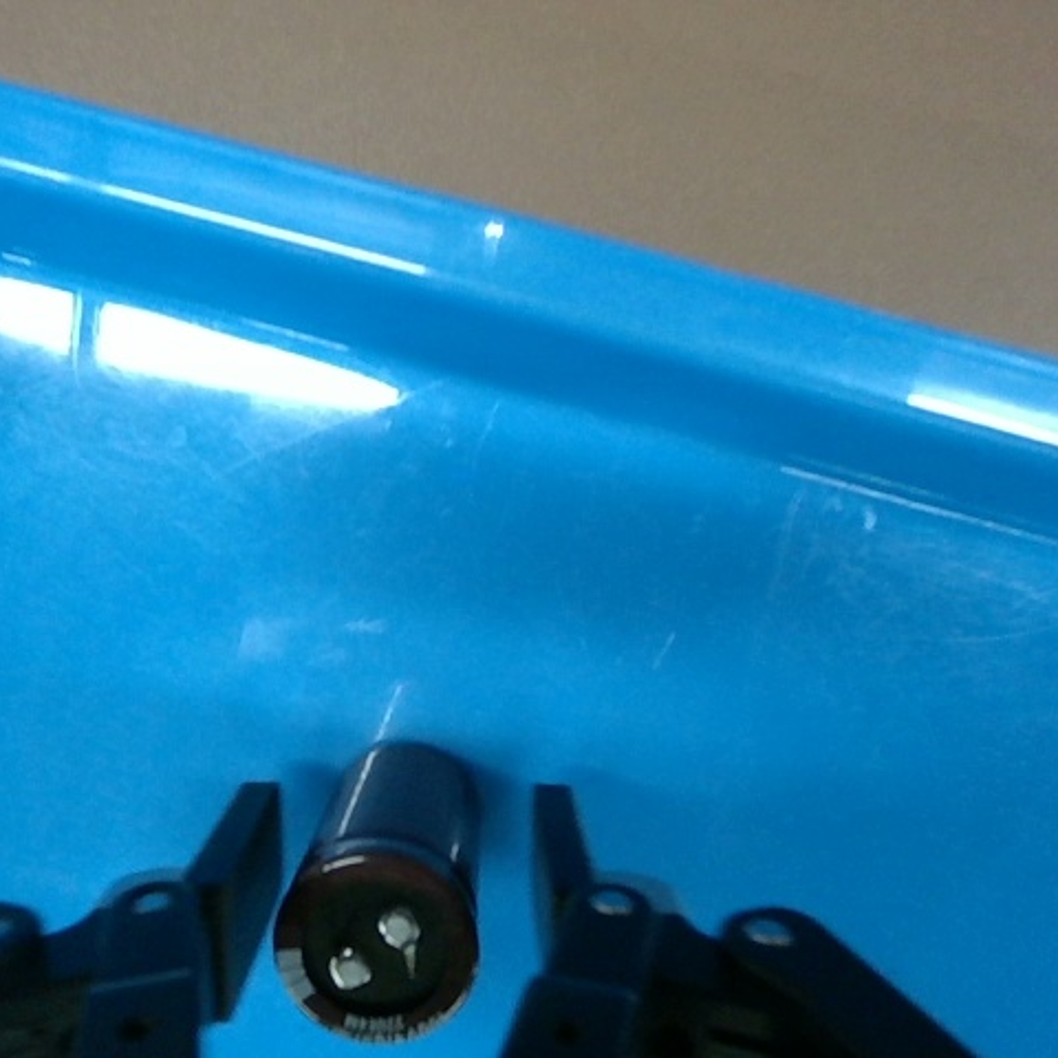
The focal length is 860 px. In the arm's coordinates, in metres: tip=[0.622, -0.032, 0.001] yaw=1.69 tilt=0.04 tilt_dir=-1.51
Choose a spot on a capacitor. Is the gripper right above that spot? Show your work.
Capacitor: pixel (384, 895)
Spot straight below the gripper: (402, 861)
Offset right in the image ≈ 0.002 m
Offset up in the image ≈ 0.015 m, after correcting for the viewing angle (in raw pixels, the point is below the landing spot)
Image right, in the arm's axes = (cos(yaw), sin(yaw)) = (cos(1.69), sin(1.69)) = (-0.119, 0.993)
Image up, in the arm's axes = (-sin(yaw), cos(yaw)) = (-0.993, -0.119)
Move = offset right · image right + offset up · image up = 0.002 · (-0.119, 0.993) + 0.015 · (-0.993, -0.119) = (-0.015, 0.000) m
Target = tip + move = (0.622, -0.032) + (-0.015, 0.000) = (0.607, -0.032) m
Length of the move = √((-0.015)² + 0.000²) = 0.015 m
Lined up (within 0.02 m)? 0.015 < 0.02, so yes
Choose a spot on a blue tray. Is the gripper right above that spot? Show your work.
Blue tray: pixel (627, 574)
Spot straight below the gripper: (402, 861)
Offset right in the image ≈ 0.043 m
Offset up in the image ≈ 0.055 m
Image right, in the arm's axes = (cos(yaw), sin(yaw)) = (cos(1.69), sin(1.69)) = (-0.119, 0.993)
Image up, in the arm's axes = (-sin(yaw), cos(yaw)) = (-0.993, -0.119)
Move = offset right · image right + offset up · image up = 0.043 · (-0.119, 0.993) + 0.055 · (-0.993, -0.119) = (-0.060, 0.036) m
Target = tip + move = (0.622, -0.032) + (-0.060, 0.036) = (0.562, 0.004) m
Length of the move = √((-0.060)² + 0.036²) = 0.070 m
Lined up (within 0.02 m)? 0.070 ≥ 0.02, so no
